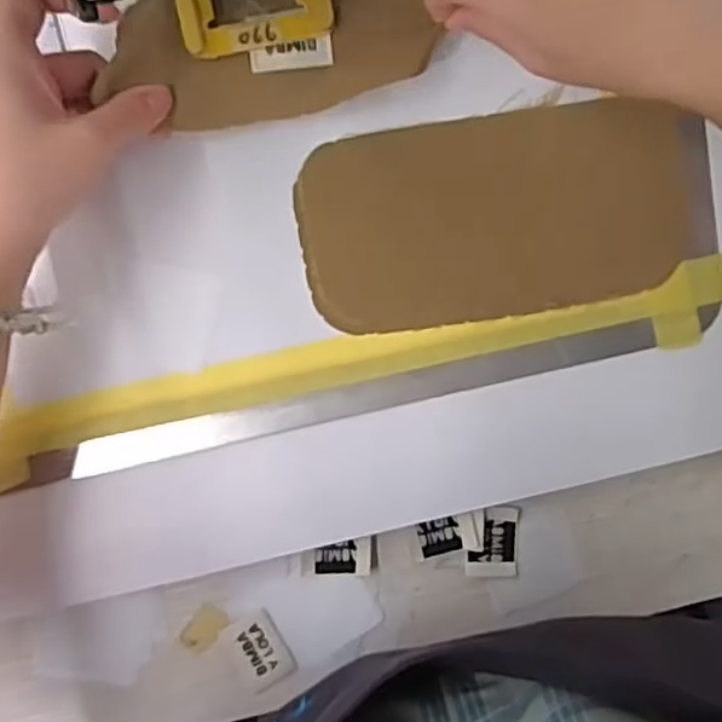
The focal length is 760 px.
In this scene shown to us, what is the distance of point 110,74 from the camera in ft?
1.166

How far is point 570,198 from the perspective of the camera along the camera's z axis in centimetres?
38.0

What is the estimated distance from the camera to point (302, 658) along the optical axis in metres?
0.412

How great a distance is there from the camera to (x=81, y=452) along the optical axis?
0.405m

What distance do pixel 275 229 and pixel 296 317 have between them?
0.045m

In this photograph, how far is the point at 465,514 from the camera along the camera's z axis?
0.402 metres

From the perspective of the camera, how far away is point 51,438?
0.393m

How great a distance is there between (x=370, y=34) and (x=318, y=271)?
0.117m

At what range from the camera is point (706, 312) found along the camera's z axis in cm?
37.5

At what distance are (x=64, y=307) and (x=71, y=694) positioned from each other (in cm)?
19.8

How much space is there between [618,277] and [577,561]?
0.507 ft

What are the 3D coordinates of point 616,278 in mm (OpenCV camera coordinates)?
(134, -43, 380)

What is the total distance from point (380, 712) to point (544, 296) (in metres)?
0.209

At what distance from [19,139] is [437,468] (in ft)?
0.802

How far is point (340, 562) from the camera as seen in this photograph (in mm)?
408

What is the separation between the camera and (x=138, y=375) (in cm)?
38.8

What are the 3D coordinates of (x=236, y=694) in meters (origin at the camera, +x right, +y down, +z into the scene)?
(-0.062, 0.174, 0.413)

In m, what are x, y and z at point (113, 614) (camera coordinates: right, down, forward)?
(-0.125, 0.131, 0.417)
